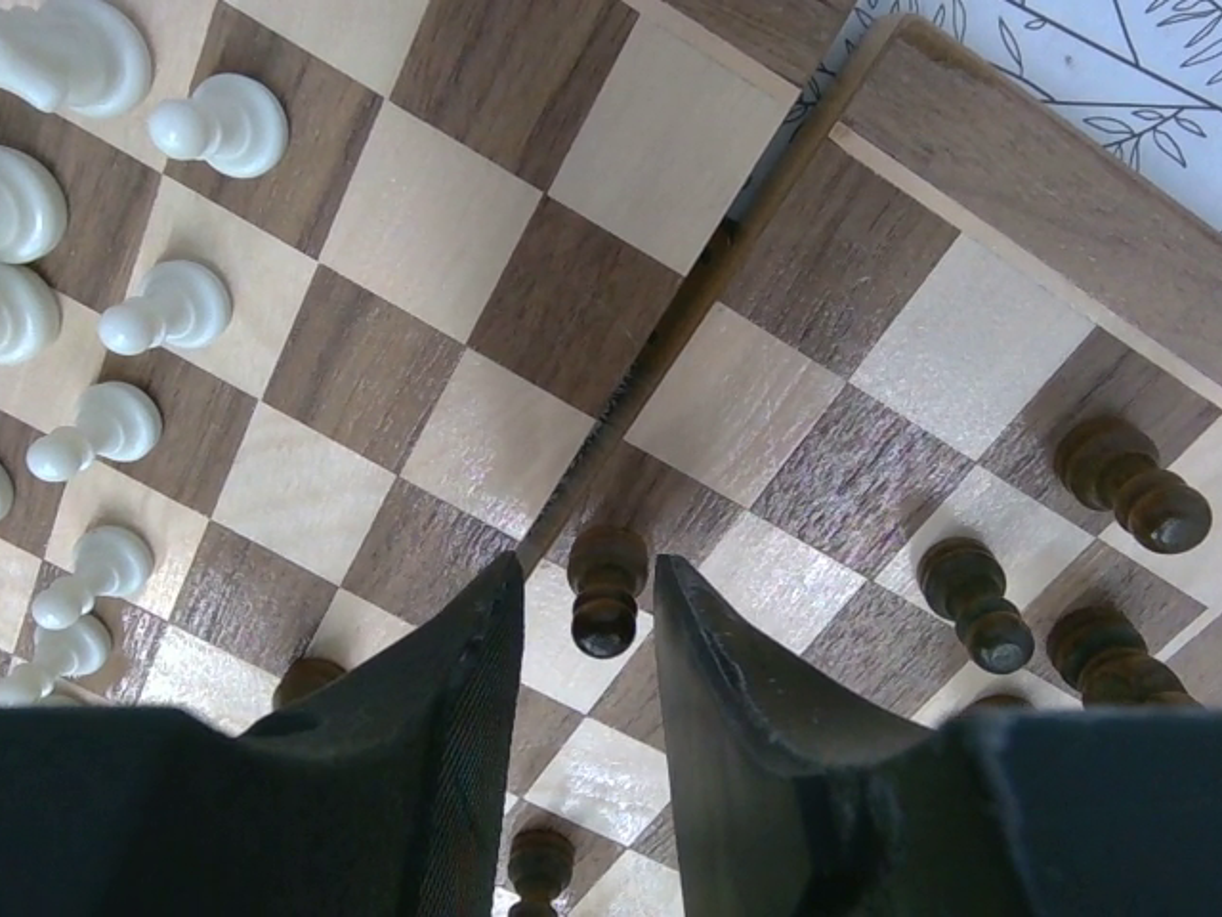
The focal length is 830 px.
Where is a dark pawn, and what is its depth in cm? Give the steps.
Position in the image: (1106, 459)
Opposite edges: (1073, 429), (1192, 548)
Size in the image = sqrt((1192 - 1073)^2 + (548 - 429)^2) = 168 px
Actual size ≈ 2.9 cm
Depth = focal length * actual size / size in the image = 830 * 2.9 / 168 = 14.3 cm
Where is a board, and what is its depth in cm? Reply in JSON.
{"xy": [802, 377], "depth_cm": 14.8}
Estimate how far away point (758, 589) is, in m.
0.167
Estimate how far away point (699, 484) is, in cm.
15.8
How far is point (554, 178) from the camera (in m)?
0.136
